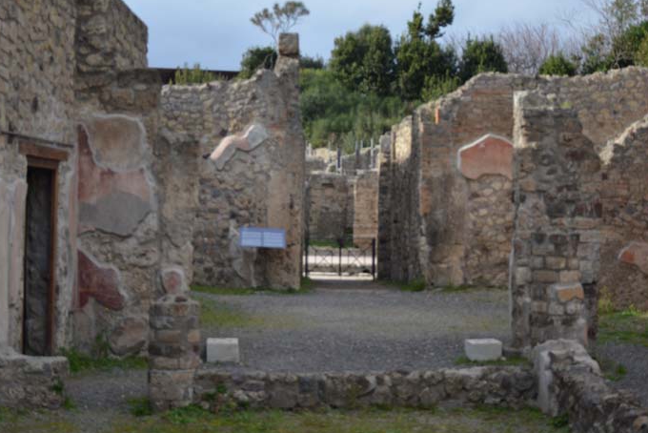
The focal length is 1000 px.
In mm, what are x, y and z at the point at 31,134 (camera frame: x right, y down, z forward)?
(-2494, -696, 8499)

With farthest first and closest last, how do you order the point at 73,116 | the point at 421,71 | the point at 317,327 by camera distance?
the point at 421,71
the point at 317,327
the point at 73,116

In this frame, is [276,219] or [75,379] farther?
[276,219]

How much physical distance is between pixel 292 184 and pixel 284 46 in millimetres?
2794

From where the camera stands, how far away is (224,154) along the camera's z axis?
56.4 ft

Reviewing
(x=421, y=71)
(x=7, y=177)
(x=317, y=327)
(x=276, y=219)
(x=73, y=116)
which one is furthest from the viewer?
(x=421, y=71)

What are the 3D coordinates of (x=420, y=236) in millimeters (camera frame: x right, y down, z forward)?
(1771, 357, 18258)

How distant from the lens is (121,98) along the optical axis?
32.2 feet

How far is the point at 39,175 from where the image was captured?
9185 millimetres

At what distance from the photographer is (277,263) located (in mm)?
17190

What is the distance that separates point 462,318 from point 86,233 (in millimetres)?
5735

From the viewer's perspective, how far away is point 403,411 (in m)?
7.95

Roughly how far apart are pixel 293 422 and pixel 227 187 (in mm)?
10051

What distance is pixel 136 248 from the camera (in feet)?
32.1

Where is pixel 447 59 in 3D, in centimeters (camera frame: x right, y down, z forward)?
(493, -627, 3973)

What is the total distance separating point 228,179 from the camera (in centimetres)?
1720

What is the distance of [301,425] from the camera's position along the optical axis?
739cm

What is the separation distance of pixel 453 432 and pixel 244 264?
10.1 metres

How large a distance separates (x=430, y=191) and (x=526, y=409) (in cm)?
985

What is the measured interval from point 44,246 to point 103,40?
2149 millimetres

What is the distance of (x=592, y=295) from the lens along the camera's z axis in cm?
1097

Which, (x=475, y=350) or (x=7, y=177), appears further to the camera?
(x=475, y=350)

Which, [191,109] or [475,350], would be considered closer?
[475,350]
